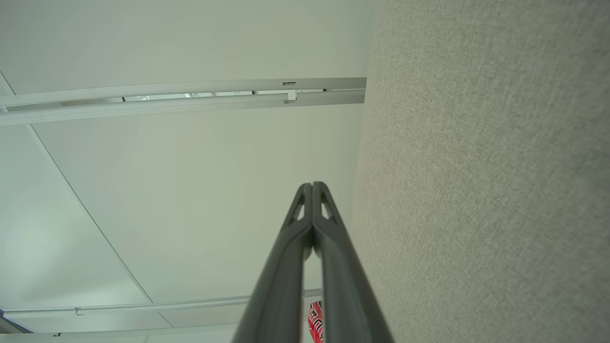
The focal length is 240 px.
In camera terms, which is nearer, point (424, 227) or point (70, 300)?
point (424, 227)

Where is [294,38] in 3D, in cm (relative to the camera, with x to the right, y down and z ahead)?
(-2.5, -34.2, 60.1)

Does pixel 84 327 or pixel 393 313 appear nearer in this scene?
pixel 393 313

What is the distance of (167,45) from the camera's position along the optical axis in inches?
23.17

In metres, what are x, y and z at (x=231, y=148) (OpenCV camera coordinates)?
(-0.230, -0.072, 0.744)

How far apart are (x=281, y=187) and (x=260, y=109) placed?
11.35 inches

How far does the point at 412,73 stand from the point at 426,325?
0.792 ft

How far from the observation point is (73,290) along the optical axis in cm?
102.0

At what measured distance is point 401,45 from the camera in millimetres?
247

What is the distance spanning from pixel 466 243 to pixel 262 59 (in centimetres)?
61.9

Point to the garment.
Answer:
[315, 324]

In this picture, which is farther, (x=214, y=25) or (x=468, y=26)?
(x=214, y=25)

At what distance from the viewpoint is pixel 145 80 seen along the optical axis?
2.063 feet

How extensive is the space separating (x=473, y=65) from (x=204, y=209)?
876 millimetres

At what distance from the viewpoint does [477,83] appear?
150 mm

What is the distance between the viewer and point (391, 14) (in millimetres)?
267

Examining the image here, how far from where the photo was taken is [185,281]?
1054 mm

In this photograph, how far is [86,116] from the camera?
0.64 metres
